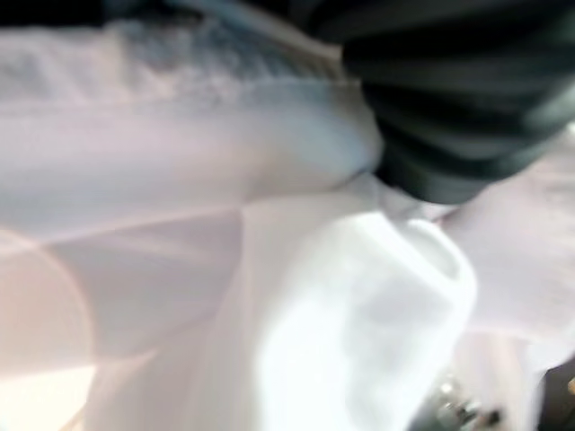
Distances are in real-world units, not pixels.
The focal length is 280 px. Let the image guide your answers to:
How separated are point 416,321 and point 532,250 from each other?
5.7 centimetres

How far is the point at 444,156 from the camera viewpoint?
0.250 feet

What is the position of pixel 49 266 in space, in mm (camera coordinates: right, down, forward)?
(-86, 12, 99)

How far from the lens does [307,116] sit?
0.080 meters

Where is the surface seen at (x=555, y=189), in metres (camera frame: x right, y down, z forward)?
(0.098, -0.016, 0.105)

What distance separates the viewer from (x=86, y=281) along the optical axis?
10.0cm

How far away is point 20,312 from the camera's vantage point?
10.0 cm

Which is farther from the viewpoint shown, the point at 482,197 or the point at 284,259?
the point at 482,197

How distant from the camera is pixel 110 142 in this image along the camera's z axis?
73mm

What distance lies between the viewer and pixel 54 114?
2.72 inches

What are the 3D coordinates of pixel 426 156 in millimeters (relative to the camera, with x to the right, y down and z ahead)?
(37, -21, 78)

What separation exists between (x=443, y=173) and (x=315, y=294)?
5.0 centimetres

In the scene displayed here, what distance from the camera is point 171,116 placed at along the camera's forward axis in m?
0.074

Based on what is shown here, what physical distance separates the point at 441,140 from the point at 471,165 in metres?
0.014

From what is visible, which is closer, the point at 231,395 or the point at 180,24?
the point at 180,24

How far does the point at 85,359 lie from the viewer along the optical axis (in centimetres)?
11.8

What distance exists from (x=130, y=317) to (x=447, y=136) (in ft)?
0.404

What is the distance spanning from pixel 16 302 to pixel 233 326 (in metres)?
0.077

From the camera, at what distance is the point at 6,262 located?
0.300 feet

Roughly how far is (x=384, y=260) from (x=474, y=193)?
35mm

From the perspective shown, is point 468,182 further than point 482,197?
No
